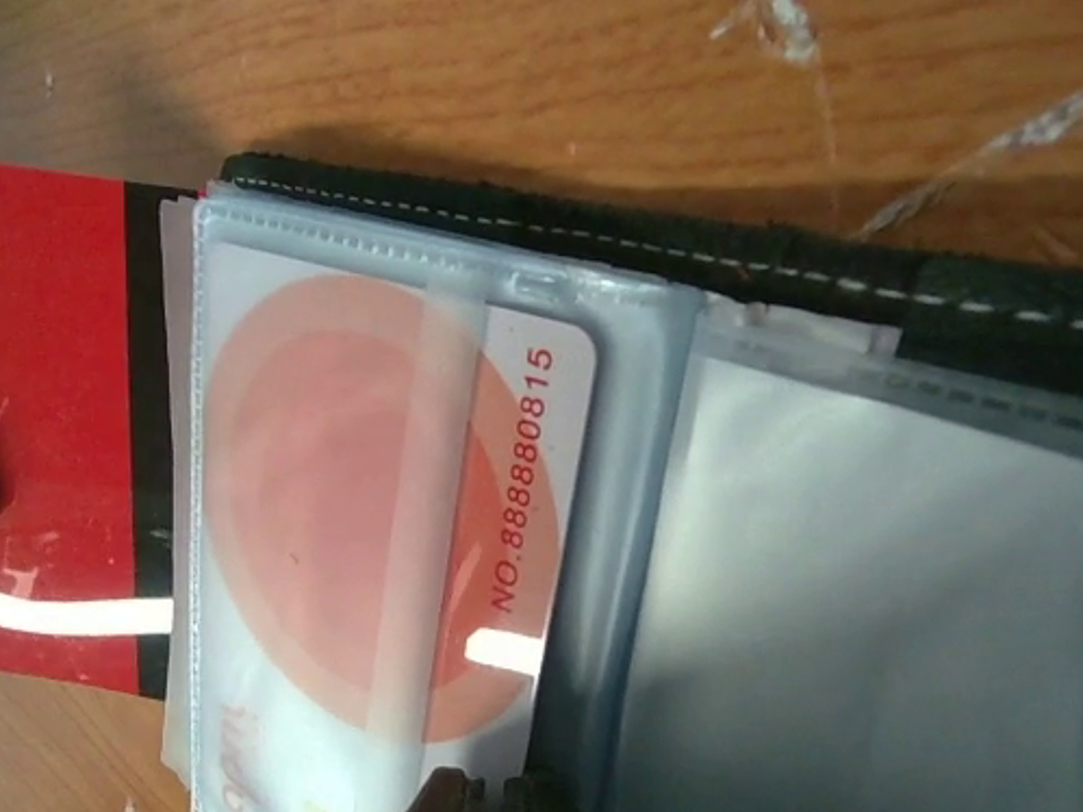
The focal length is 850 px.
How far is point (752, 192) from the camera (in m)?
0.07
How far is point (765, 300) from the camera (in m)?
0.07
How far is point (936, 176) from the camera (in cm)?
6.1
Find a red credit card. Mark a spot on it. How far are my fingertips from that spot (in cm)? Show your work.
Where the fingertips would meet: pixel (500, 802), depth ≈ 9.6 cm
Red credit card: pixel (27, 294), depth ≈ 12.3 cm
Forward = object depth − fingertip depth = 12.3 − 9.6 = 2.7 cm
Right of the fingertips ≈ -6.9 cm
Down from the fingertips ≈ -6.5 cm
Total distance = √(forward² + right² + down²) = √(2.7² + (-6.9)² + (-6.5)²) = 9.9 cm
